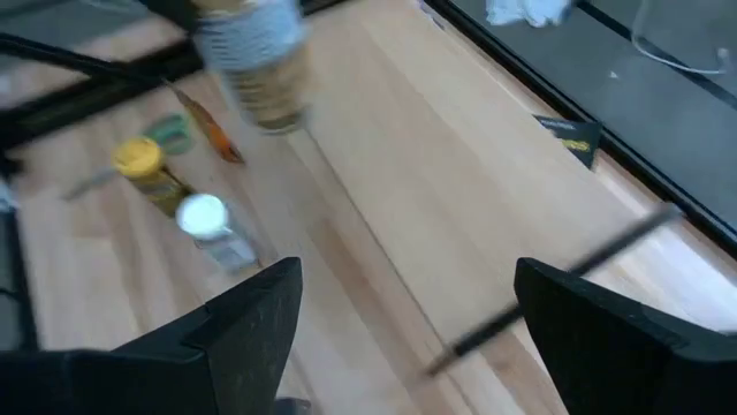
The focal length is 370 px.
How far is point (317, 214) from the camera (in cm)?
48.5
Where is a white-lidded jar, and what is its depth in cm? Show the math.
Pixel: (205, 220)
Opposite edges: (201, 248), (233, 218)
Size in the image = sqrt((233 - 201)^2 + (248 - 218)^2) = 44 px
Real size: about 4.3 cm
Distance from the camera = focal length * real size / size in the image = 370 * 4.3 / 44 = 36.2 cm
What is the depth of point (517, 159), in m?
0.338
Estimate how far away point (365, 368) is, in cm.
39.4
